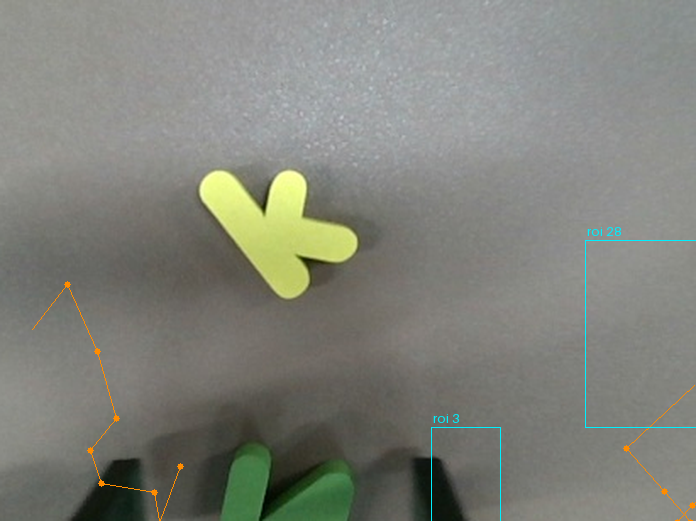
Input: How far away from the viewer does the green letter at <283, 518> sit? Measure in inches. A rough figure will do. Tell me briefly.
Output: In this image, the depth of the green letter at <283, 518> is roughly 6 inches.
